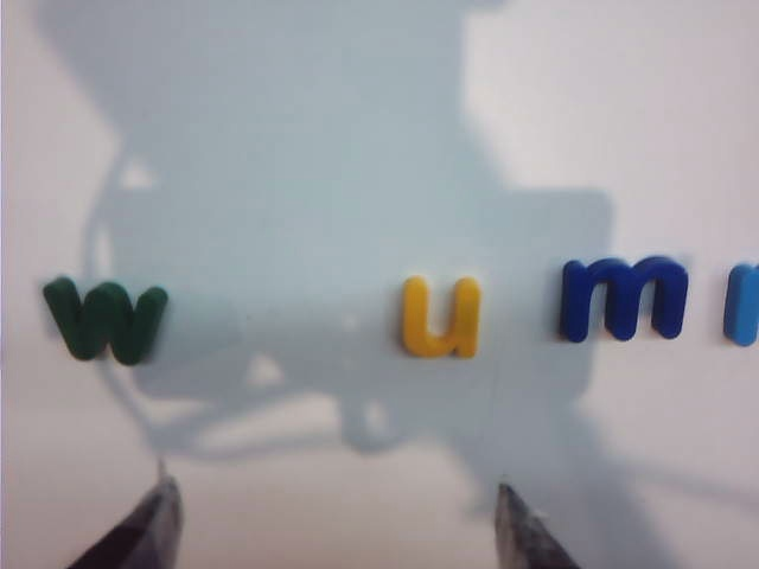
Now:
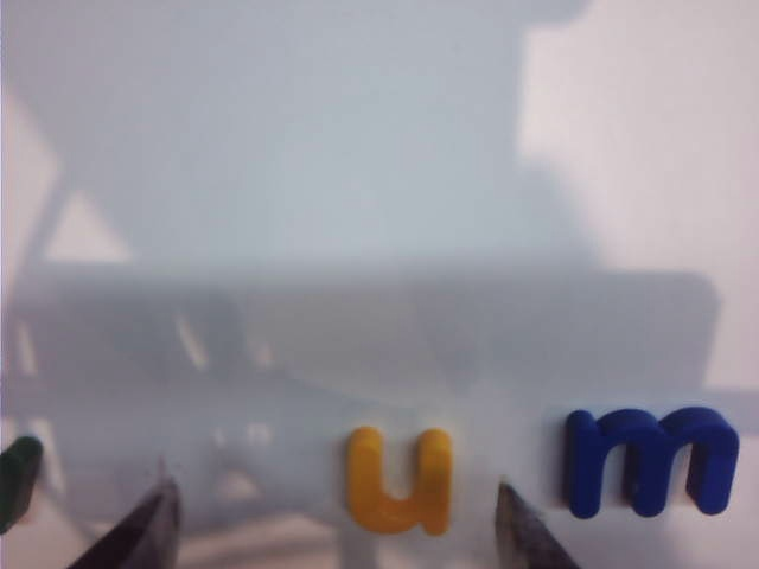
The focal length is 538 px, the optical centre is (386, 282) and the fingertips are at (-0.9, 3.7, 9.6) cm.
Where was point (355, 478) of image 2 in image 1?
[408, 315]
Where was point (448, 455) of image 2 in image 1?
[478, 294]
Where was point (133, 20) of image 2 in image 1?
out of view
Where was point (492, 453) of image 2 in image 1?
[506, 296]
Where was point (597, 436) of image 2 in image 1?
[586, 278]
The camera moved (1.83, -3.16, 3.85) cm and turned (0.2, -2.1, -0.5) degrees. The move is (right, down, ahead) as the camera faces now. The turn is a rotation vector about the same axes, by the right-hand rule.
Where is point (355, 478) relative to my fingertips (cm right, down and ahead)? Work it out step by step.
Match in image 1: (408, 315)
Lens distortion: small
With the camera's turn undone = (408, 315) rotated by (-0.2, 2.1, 0.5) degrees = (427, 317)
Disparity in y = 317 − 478 = -161 px
Pixels from centre = 317 − 282 = 35 px
Depth = (focal length × move down − pixels from centre × move ahead) / disparity = (538 × (-3.16) − 35 × 3.85) / (-161) = (-1700.08 − 134.75) / (-161) = -1834.83 / (-161) = 11.4 cm
Right of the camera = (x − centre x) × depth / focal length = (355 − 386) × 11.4 / 538 = -0.7 cm
Down from the camera = (y − centre y) × depth / focal length = (478 − 282) × 11.4 / 538 = 4.2 cm
Offset = (right, down, depth) − fingertips = (-0.7, 4.2, 11.4) − (-0.9, 3.7, 9.6) = (0.2, 0.5, 1.8) cm
If I closed now, would that point be between the fingertips? maybe
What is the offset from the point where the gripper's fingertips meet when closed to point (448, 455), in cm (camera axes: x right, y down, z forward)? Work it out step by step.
Match in image 1: (478, 294)
Lens distortion: small
With the camera's turn undone = (478, 294) rotated by (-0.2, 2.1, 0.5) degrees = (498, 297)
Disparity in y = 297 − 455 = -158 px
Pixels from centre = 297 − 282 = 15 px
Depth = (focal length × move down − pixels from centre × move ahead) / disparity = (538 × (-3.16) − 15 × 3.85) / (-158) = (-1700.08 − 57.75) / (-158) = -1757.83 / (-158) = 11.1 cm
Right of the camera = (x − centre x) × depth / focal length = (448 − 386) × 11.1 / 538 = 1.3 cm
Down from the camera = (y − centre y) × depth / focal length = (455 − 282) × 11.1 / 538 = 3.6 cm
Offset = (right, down, depth) − fingertips = (1.3, 3.6, 11.1) − (-0.9, 3.7, 9.6) = (2.2, -0.1, 1.5) cm
If I closed now, would that point be between the fingertips? maybe
